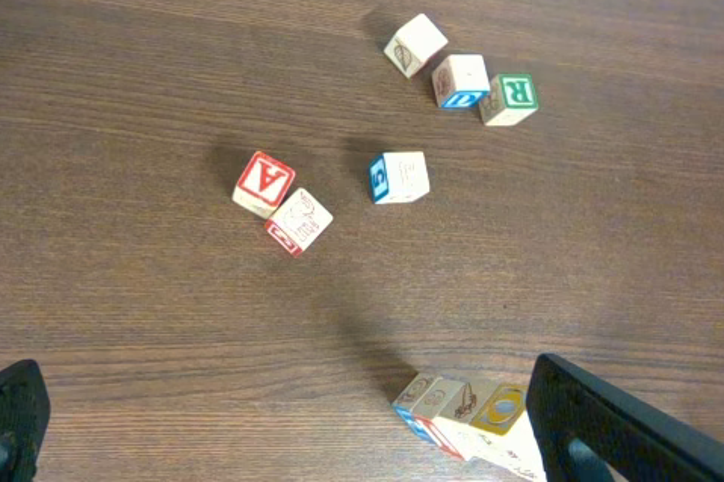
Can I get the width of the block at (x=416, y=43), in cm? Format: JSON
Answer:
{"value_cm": 3.9}
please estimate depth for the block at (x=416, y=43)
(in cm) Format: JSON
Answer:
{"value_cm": 37.6}
